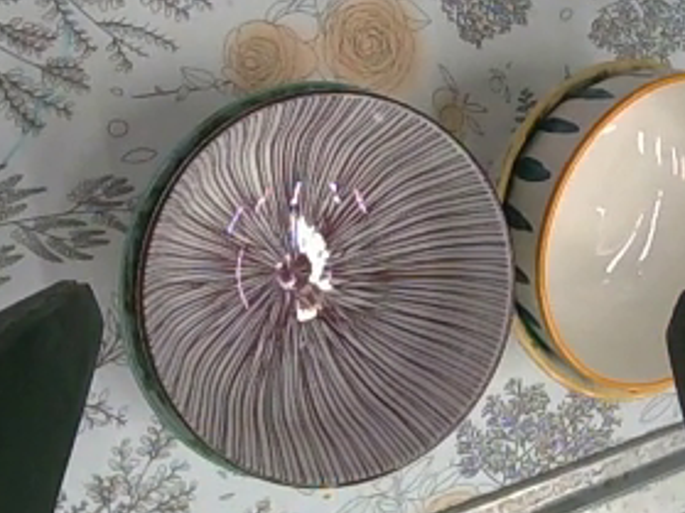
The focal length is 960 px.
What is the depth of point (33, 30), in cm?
29.6
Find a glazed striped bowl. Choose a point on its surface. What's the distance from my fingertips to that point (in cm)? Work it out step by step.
Where the fingertips would meet: pixel (379, 295), depth ≈ 14.9 cm
Glazed striped bowl: pixel (317, 285), depth ≈ 31.5 cm
Forward = object depth − fingertip depth = 31.5 − 14.9 = 16.6 cm
Right of the fingertips ≈ -2.4 cm
Down from the fingertips ≈ 1.8 cm
Straight-line distance = √(forward² + right² + down²) = √(16.6² + (-2.4)² + 1.8²) = 16.9 cm
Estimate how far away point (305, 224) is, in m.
0.312
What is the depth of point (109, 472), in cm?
31.0
